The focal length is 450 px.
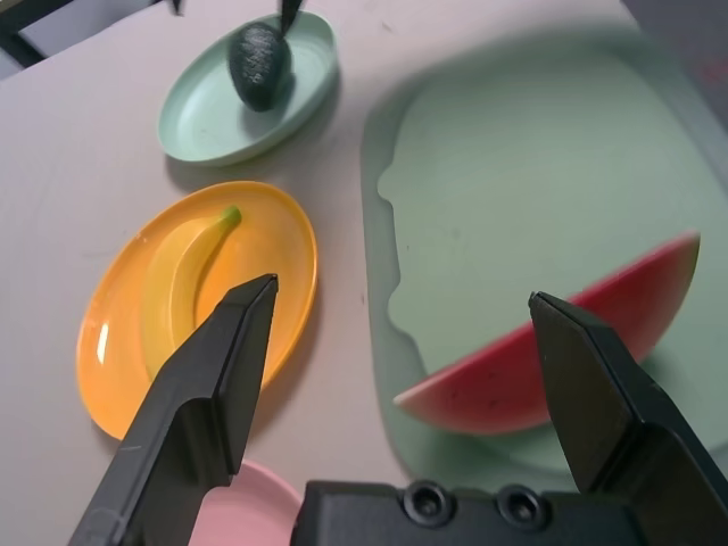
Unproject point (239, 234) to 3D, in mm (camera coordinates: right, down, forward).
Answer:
(-88, -29, 319)

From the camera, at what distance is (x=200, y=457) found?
8.2 cm

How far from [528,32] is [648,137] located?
0.435 feet

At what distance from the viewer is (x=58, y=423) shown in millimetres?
312

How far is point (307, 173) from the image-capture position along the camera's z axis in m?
0.332

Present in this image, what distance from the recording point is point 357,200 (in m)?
0.298

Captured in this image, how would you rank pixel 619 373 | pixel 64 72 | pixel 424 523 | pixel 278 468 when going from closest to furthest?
pixel 424 523 → pixel 619 373 → pixel 278 468 → pixel 64 72

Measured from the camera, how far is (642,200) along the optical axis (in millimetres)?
224

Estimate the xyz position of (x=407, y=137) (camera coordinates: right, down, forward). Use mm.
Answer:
(31, -97, 314)

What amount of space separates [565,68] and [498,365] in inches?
8.85

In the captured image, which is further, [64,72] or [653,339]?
[64,72]

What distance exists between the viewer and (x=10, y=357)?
1.216 ft

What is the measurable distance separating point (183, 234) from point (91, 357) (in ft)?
0.330

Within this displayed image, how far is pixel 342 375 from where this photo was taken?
239 millimetres

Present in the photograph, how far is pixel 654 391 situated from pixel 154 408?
8.9 centimetres

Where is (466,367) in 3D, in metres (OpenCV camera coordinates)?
(0.036, 0.032, 0.155)

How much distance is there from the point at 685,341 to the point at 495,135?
0.160 meters

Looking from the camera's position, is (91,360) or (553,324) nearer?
(553,324)

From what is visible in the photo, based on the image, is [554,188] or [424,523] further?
[554,188]

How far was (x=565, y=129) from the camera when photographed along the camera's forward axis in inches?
10.35

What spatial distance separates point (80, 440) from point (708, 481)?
339 mm

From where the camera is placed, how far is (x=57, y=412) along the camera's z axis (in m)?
0.317

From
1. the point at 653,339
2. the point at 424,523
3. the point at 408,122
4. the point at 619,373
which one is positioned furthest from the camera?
the point at 408,122
